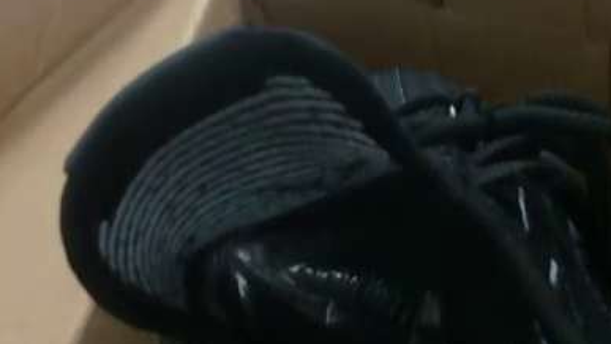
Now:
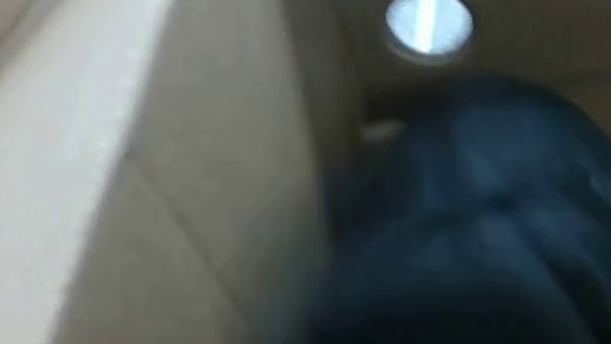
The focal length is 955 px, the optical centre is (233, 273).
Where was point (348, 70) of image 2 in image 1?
hidden
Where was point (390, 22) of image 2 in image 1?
hidden
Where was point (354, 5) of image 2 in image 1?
hidden
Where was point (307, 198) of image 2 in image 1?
hidden
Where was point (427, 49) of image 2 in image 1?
hidden
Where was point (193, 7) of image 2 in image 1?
hidden
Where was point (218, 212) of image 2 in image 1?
hidden
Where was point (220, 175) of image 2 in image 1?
hidden
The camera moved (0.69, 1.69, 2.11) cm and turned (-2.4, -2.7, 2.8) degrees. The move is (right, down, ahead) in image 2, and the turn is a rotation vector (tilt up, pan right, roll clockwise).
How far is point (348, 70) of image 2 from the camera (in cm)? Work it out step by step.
In image 1: hidden, so can't triangulate
Depth by eye ≈ 33.9 cm
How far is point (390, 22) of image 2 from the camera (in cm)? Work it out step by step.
In image 1: hidden, so can't triangulate
Depth by eye ≈ 32.6 cm
